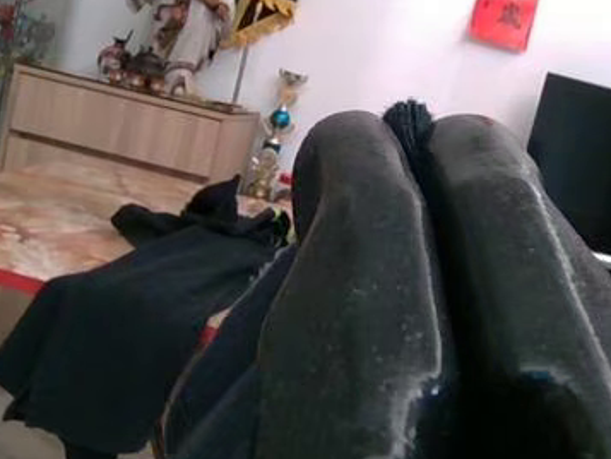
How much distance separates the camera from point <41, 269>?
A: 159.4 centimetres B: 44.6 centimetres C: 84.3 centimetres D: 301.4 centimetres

C

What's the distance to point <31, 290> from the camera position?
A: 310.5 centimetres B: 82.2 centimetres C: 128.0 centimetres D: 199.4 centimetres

B

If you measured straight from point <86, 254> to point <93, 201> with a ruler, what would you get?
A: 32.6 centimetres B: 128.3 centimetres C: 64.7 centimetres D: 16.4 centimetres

A

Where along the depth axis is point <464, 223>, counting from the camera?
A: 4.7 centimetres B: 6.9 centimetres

B

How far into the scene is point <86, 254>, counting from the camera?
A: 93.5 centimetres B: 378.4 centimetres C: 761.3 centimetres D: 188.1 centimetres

A

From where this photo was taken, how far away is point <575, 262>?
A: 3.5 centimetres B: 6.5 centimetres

B

